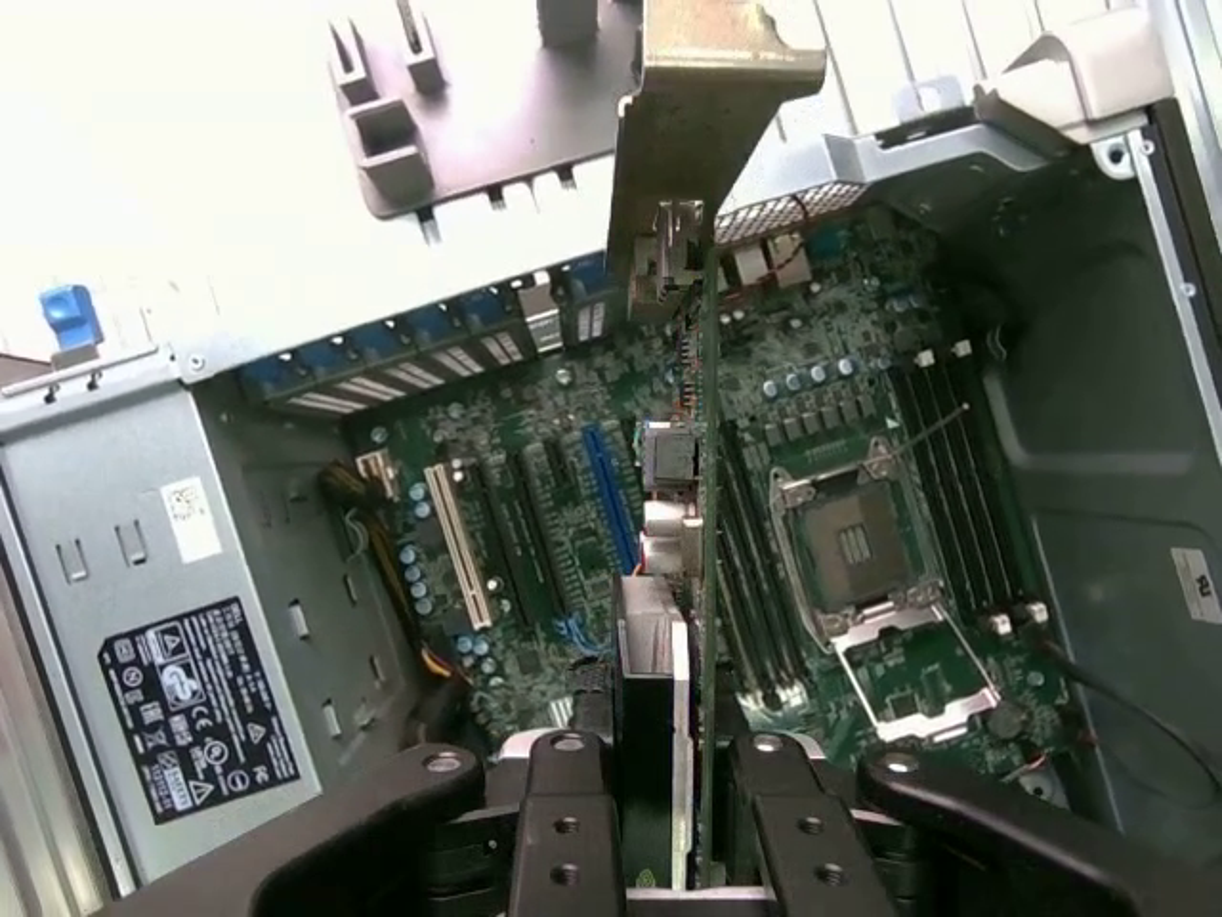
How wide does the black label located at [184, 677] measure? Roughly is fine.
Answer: 5 cm
